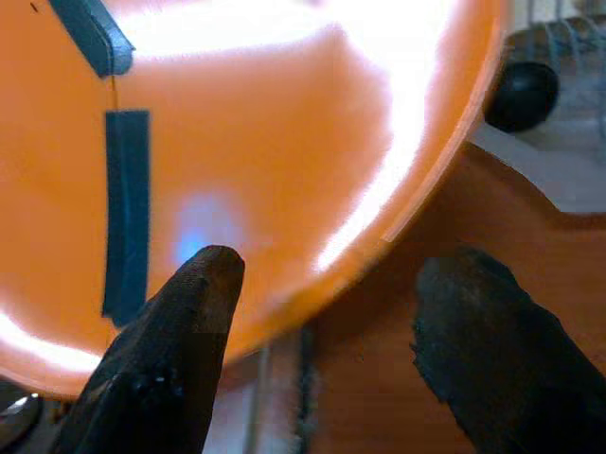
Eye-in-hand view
Question: Pixel (115, 44) further away than pixel (185, 311)? Reply YES or NO.
Answer: YES

Question: Which is closer to where the photo was taken from, pixel (357, 258) or pixel (90, 189)?
Answer: Pixel (357, 258)

Question: For this image, determine the depth of pixel (305, 402).
Answer: 6.0 inches

Question: Please report the distance between the lens and pixel (251, 50).
Answer: 5.3 inches

Question: Tell me the distance from the viewpoint to pixel (369, 246).
Answer: 4.6 inches

Question: What's the spatial distance between pixel (115, 44) and pixel (185, 311)?
Answer: 4.9 inches

